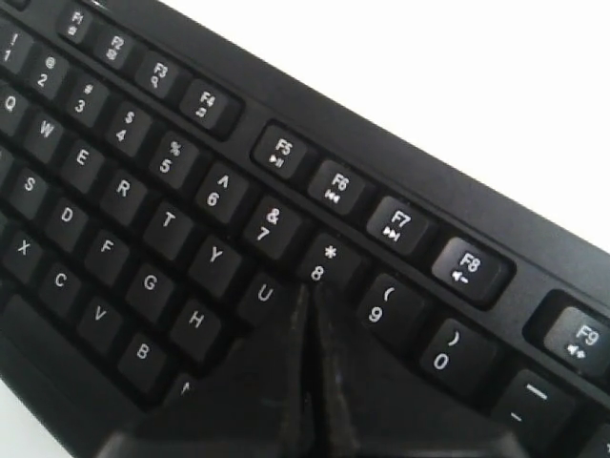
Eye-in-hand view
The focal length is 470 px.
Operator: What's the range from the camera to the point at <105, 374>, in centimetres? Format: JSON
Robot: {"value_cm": 15.0}
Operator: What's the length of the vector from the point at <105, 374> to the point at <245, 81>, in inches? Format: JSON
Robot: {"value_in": 4.0}
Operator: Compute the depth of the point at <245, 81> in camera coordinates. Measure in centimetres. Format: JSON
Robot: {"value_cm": 14.0}
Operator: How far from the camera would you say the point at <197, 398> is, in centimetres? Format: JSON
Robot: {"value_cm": 6.5}
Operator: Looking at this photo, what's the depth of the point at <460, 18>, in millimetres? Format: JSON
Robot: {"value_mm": 136}
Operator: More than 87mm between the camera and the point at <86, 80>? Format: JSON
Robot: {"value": true}
